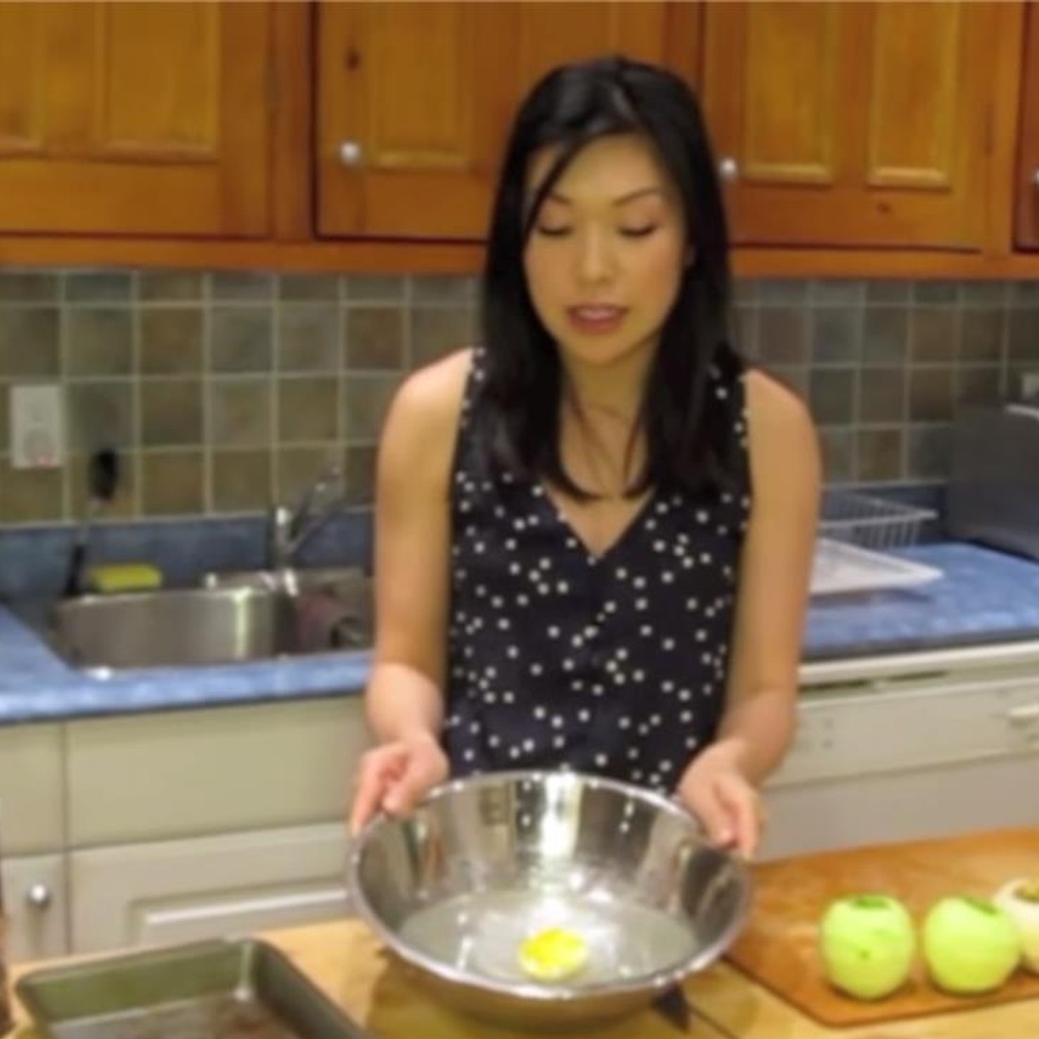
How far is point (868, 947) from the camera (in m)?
1.50
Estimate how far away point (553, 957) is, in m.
1.46
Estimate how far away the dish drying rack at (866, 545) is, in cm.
329.3
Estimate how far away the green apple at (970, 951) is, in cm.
150.3
